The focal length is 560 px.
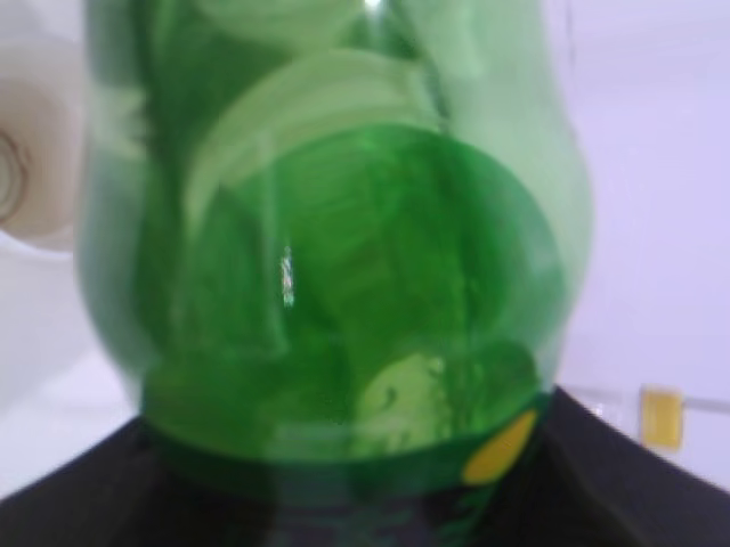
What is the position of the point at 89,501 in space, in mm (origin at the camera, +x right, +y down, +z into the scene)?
(-31, 28, 63)

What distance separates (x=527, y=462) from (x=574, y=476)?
0.051ft

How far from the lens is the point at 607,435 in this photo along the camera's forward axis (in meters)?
0.079

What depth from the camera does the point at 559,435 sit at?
3.07 inches

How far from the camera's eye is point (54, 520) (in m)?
0.060

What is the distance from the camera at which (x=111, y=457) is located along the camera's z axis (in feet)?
0.244

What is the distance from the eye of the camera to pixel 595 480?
0.067m

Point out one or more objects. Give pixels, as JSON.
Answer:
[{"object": "bottle", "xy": [342, 227]}]

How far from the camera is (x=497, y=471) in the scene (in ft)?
0.328

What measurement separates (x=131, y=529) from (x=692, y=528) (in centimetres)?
5.7

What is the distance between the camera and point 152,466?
0.072 m

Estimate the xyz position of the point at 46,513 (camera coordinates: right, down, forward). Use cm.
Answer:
(-3.5, 2.8, 6.1)

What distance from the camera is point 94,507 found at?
62 mm
